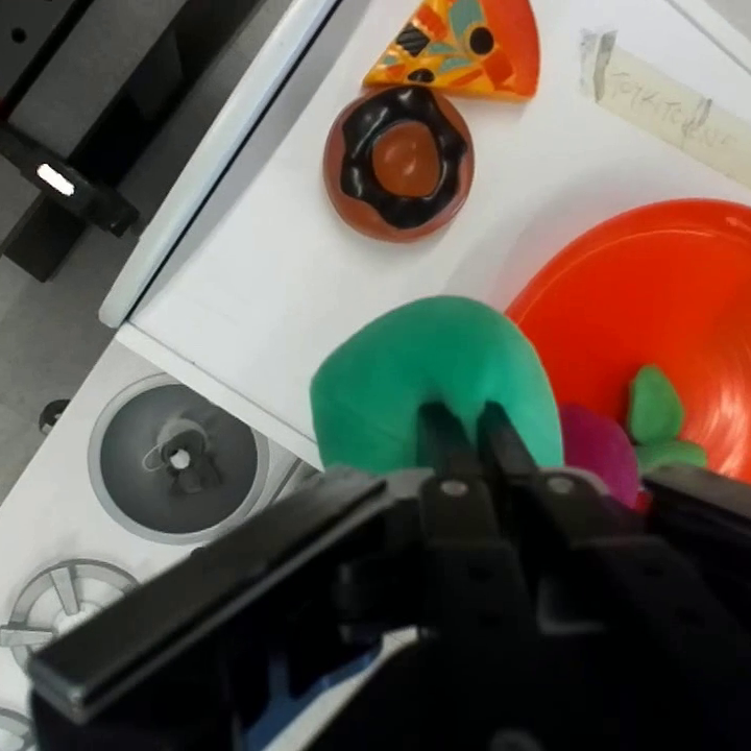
(1) Suppose you list the objects from nearest to farthest relative to the camera. Is the toy donut listed later than the green plushie?
Solution: yes
(2) Suppose someone stood far beyond both objects, looking straight back toward the camera. Which would be farther from them, the green plushie or the toy donut?
Solution: the green plushie
(3) Taking image rows numbered from the top, is the row of the green plushie minus the row of the toy donut negative or positive?
Solution: positive
